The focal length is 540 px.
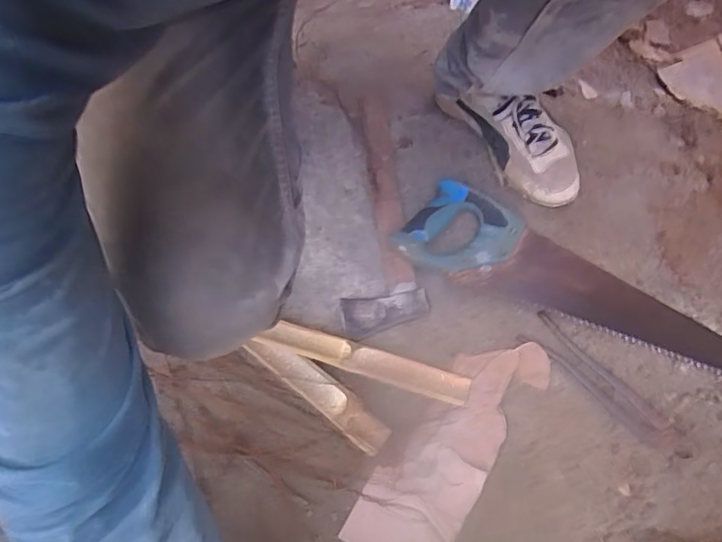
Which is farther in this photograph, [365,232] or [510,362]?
[365,232]

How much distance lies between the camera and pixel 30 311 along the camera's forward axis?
0.767 ft

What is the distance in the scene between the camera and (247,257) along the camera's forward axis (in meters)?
0.350

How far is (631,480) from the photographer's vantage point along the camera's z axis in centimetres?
56.8

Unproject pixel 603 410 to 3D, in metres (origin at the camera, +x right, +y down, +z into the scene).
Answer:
(0.275, 0.157, 0.595)

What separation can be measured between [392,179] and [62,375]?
0.487 metres

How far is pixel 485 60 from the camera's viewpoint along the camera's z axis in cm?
56.9

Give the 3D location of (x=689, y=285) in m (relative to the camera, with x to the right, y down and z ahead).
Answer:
(0.410, 0.018, 0.650)

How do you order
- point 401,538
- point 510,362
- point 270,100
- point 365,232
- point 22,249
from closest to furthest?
1. point 22,249
2. point 270,100
3. point 401,538
4. point 510,362
5. point 365,232

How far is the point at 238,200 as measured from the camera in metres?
0.360

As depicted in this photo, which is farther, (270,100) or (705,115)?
(705,115)

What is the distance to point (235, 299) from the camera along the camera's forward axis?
345 millimetres

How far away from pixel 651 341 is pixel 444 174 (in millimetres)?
332

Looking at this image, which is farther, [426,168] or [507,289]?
[426,168]

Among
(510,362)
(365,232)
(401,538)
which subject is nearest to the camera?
(401,538)

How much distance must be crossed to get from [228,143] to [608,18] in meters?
0.321

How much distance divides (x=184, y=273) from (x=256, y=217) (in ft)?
0.196

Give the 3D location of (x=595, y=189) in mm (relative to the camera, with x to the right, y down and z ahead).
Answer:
(318, -110, 711)

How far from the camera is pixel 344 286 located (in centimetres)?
66.5

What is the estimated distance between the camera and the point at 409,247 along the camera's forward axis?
0.630 m

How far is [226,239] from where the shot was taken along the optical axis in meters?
0.346

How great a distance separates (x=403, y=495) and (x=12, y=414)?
1.375 feet

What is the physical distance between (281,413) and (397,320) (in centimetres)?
17.0
